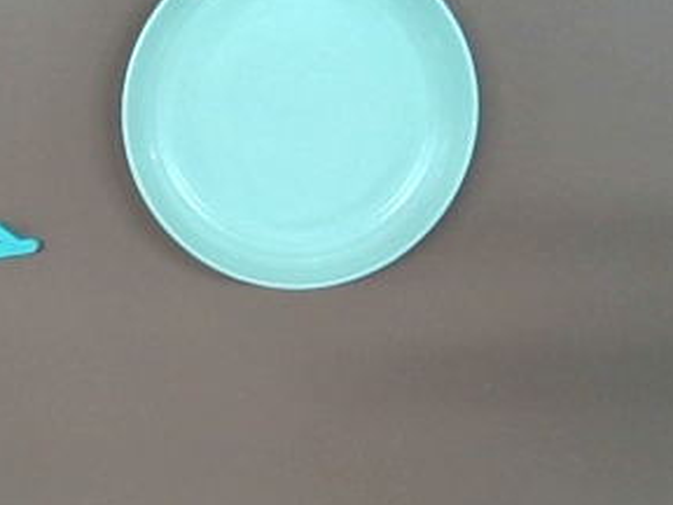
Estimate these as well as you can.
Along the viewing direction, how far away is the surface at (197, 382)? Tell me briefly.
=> The camera sees the surface at (197, 382) at a depth of 22.6 in.
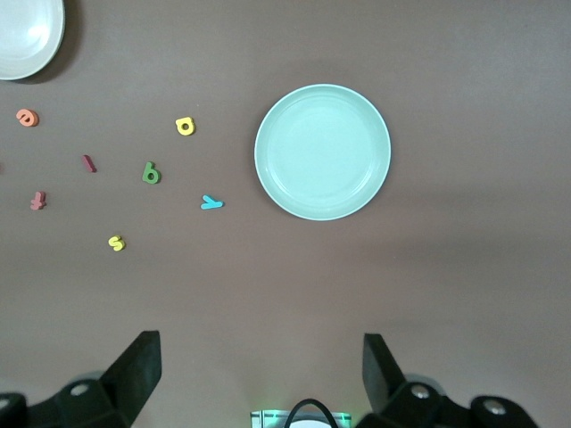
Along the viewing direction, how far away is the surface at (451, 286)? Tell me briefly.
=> The camera sees the surface at (451, 286) at a depth of 23.0 in.
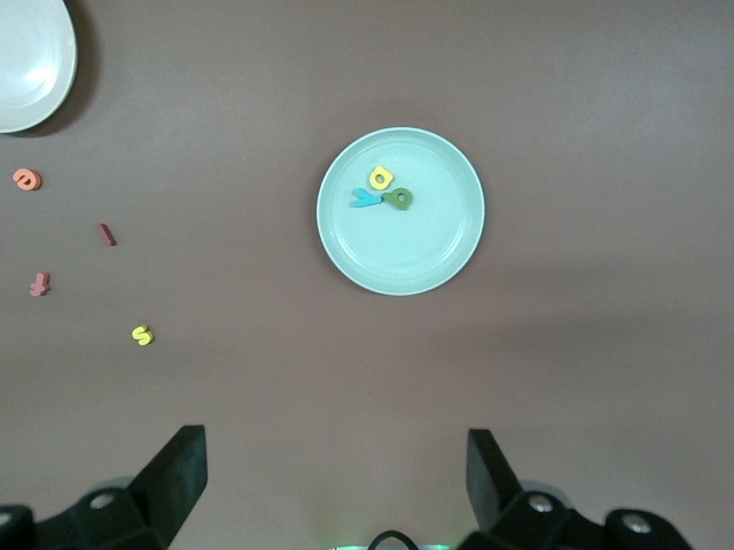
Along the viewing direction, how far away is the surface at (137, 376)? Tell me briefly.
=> The camera sees the surface at (137, 376) at a depth of 23.8 in.
